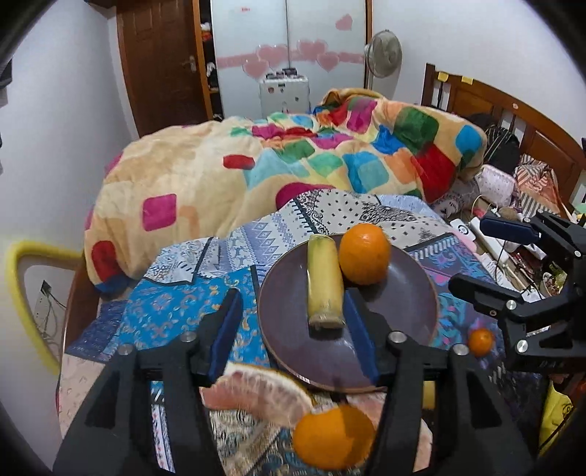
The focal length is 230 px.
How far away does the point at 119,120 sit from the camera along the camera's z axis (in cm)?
157.9

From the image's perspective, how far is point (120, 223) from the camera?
17.09 inches

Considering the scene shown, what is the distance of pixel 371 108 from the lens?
69.5cm

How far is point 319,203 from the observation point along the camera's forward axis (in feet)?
1.33

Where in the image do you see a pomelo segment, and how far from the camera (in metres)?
(263, 388), 0.160 metres

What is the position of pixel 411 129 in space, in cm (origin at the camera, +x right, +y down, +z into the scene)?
(36.7, -33.5, 57.9)

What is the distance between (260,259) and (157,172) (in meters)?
0.38

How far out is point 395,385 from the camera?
5.2cm

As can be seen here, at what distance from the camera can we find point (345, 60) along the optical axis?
5.070 ft

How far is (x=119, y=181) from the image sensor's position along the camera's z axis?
464mm

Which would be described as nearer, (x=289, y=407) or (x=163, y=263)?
(x=289, y=407)

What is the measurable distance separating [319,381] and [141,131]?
2.79 metres

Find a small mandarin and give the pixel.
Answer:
(480, 342)

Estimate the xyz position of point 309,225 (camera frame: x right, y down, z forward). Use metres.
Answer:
(0.027, -0.018, 0.378)

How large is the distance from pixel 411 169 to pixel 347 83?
1717 millimetres

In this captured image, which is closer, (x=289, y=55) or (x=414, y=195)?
(x=414, y=195)

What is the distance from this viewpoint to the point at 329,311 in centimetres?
19.5

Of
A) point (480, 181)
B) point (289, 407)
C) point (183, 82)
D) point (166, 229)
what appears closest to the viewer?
point (289, 407)

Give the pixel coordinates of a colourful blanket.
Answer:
[293,164]

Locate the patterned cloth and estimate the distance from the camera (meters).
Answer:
[182,307], 0.238 meters

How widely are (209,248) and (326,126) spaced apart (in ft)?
2.53
